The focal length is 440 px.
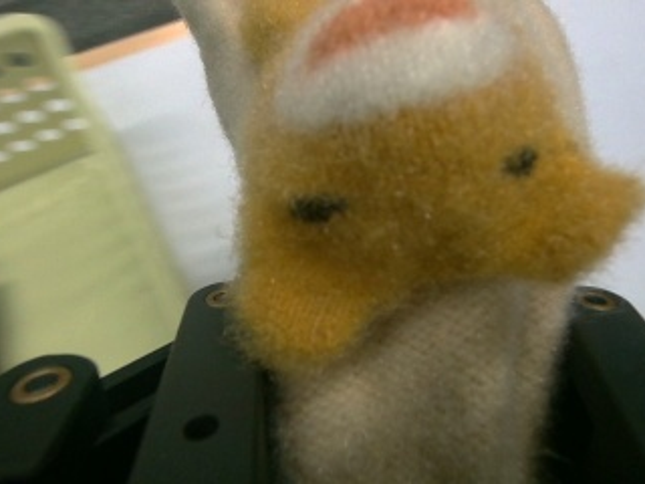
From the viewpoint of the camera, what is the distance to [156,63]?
303mm

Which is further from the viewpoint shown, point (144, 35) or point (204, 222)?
point (144, 35)

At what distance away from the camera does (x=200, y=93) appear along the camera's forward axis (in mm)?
293

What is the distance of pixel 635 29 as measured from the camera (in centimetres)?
30.6

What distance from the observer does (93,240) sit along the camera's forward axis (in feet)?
0.829

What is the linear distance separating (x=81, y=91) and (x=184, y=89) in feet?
0.250

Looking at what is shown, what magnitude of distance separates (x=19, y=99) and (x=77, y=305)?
109mm

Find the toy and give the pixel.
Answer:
[414,230]

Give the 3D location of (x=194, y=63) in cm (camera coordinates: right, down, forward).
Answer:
(-8.6, -12.1, 30.3)

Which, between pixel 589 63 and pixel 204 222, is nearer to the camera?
pixel 204 222

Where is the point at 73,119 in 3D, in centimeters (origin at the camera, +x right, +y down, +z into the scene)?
(-13.8, -6.8, 25.5)

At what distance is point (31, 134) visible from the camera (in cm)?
25.1

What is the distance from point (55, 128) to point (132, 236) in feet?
0.241

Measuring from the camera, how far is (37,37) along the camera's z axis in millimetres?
213

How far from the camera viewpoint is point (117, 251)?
25.0 centimetres

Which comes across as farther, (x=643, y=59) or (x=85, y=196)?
(x=643, y=59)

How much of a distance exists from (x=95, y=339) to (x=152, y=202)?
81 mm

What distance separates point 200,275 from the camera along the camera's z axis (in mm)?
245
